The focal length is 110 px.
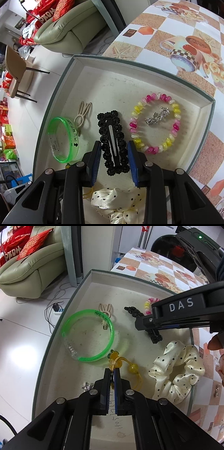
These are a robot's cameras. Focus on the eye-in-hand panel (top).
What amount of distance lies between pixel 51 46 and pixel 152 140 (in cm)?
126.3

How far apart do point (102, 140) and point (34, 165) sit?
0.172 metres

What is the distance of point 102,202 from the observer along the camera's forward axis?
0.079 meters

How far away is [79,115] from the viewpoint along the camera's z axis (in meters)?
0.160

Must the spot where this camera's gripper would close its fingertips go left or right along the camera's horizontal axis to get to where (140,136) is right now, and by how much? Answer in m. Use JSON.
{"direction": "right", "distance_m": 0.032}

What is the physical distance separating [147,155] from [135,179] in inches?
2.33

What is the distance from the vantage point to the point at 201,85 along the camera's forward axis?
4.15 inches

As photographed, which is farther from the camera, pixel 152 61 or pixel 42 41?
pixel 42 41

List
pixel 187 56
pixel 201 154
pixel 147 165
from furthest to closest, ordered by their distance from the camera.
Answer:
pixel 187 56 → pixel 201 154 → pixel 147 165

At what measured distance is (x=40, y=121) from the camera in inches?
44.25

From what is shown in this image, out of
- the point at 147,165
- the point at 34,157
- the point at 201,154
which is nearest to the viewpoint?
the point at 147,165

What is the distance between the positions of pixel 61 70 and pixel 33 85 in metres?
0.765

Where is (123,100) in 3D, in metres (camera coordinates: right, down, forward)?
(0.016, -0.015, 0.141)

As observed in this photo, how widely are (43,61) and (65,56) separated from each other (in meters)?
0.697

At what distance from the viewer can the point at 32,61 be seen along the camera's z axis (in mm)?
1724

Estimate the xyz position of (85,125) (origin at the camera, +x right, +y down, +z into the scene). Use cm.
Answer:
(-3.9, 2.0, 15.6)

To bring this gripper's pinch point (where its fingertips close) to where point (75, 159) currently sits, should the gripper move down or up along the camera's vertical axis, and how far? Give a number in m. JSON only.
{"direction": "down", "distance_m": 0.033}

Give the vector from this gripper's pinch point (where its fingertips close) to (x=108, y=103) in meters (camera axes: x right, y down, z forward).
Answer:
(-0.007, -0.055, 0.021)

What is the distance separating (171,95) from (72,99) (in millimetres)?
155

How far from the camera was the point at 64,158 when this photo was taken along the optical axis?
0.154m

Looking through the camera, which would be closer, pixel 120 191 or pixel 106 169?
pixel 120 191

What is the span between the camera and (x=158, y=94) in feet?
0.398

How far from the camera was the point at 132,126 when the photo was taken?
12.5 centimetres

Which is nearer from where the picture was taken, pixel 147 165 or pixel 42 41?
pixel 147 165

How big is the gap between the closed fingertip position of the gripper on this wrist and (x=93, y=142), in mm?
34

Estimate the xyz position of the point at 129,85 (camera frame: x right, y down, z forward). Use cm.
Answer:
(2.4, -3.7, 14.1)

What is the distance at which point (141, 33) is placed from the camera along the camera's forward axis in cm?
15.4
